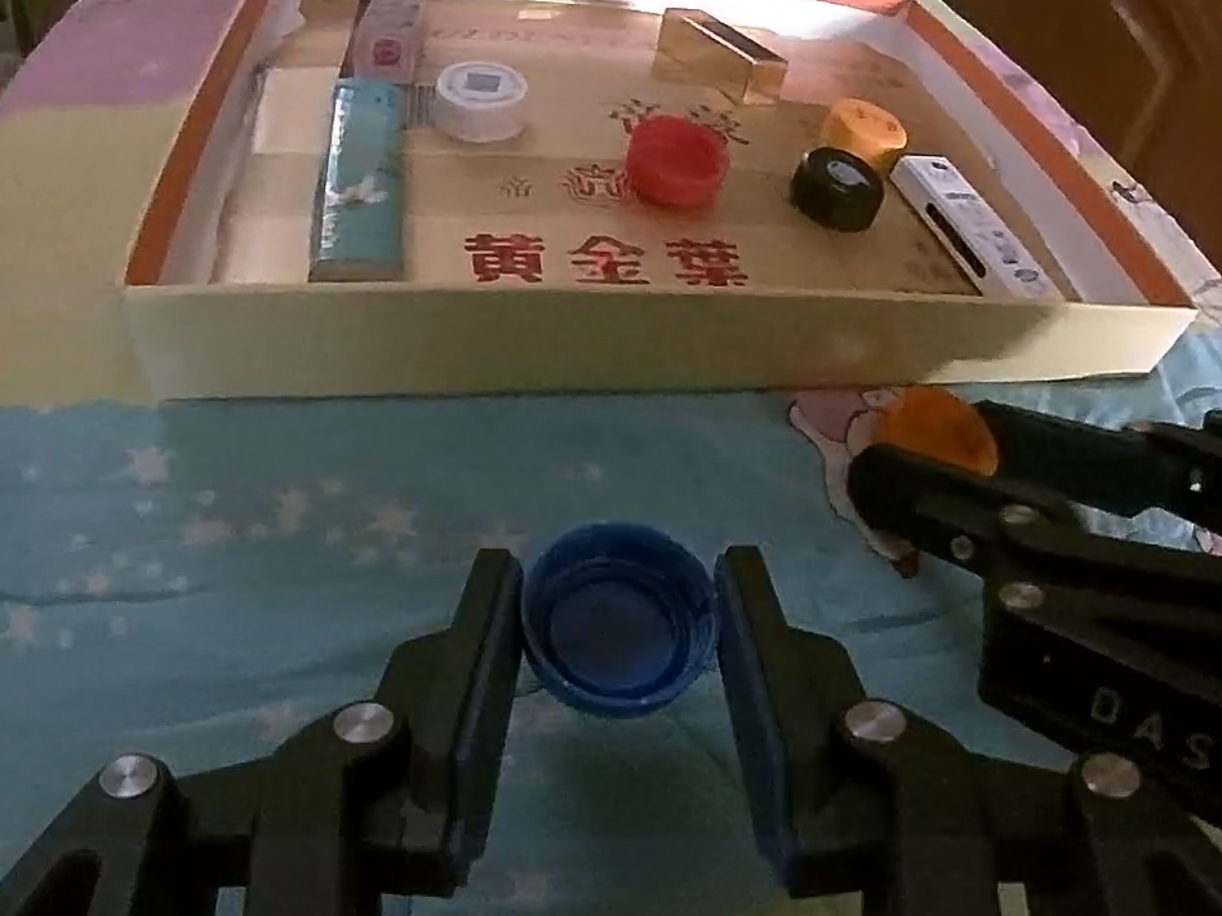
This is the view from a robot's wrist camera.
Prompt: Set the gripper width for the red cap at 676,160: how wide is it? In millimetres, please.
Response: 30 millimetres.

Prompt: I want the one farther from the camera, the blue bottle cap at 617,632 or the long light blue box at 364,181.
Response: The long light blue box.

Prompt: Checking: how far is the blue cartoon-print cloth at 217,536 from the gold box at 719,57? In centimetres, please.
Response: 23.4 centimetres.

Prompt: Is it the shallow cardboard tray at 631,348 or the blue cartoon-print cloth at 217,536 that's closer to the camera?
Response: The blue cartoon-print cloth.

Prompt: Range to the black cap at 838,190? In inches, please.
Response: 9.3 inches.

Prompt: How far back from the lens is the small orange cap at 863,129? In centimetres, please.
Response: 26.5 centimetres.

